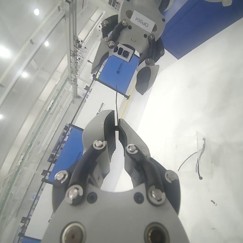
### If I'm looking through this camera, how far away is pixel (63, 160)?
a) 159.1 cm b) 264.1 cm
b)

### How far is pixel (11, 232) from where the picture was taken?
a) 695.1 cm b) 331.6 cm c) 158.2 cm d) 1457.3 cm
b)

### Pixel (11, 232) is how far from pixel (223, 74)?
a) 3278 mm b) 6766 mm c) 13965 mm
b)

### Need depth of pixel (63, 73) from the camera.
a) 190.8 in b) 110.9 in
a)

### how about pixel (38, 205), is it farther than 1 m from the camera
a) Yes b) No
a)

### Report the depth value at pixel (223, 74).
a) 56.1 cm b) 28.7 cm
b)

